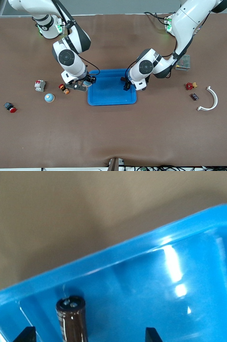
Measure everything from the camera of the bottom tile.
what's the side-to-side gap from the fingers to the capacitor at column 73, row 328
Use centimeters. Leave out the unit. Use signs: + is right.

-1.8

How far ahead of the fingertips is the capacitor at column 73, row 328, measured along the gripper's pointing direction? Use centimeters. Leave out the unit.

1.8

